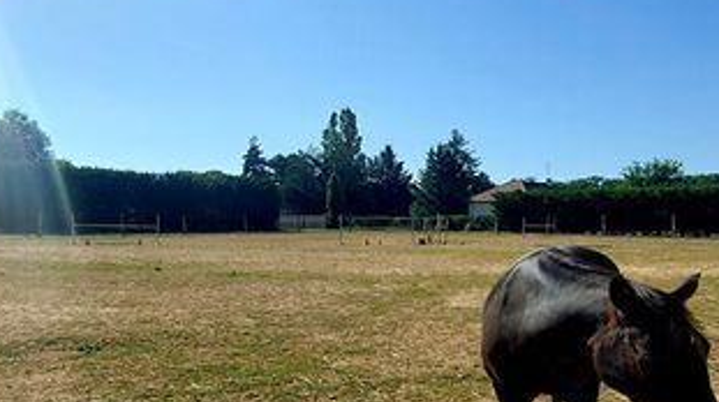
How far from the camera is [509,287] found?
4.04 m

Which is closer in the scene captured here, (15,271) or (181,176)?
(15,271)

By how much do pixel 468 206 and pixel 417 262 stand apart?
52445 mm

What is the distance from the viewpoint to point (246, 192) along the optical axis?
64697mm

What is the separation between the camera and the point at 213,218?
62.5 meters

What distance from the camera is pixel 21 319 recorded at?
1149 cm

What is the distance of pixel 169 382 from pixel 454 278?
12.4 metres

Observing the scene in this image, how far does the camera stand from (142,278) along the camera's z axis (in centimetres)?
1858

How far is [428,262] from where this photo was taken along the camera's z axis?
24.9 meters

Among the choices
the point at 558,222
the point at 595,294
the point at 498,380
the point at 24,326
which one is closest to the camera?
the point at 595,294

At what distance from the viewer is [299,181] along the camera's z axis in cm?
7881

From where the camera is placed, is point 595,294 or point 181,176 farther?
point 181,176

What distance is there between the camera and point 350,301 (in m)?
13.8

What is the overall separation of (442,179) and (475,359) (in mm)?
69019

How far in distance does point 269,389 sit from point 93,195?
54.7m

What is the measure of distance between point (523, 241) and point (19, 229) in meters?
39.4

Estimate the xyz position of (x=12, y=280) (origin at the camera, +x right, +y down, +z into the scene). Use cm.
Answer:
(-870, 205, 1807)

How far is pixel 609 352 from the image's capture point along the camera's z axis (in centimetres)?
292

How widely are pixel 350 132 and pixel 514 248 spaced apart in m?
47.4

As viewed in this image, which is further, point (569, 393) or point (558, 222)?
point (558, 222)

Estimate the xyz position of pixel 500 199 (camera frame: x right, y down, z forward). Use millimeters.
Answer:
(11930, 3, 58442)

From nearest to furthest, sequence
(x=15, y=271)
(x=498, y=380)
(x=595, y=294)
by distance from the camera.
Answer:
(x=595, y=294), (x=498, y=380), (x=15, y=271)

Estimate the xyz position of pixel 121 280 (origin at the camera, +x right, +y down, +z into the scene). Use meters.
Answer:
(-5.98, 2.05, 17.97)
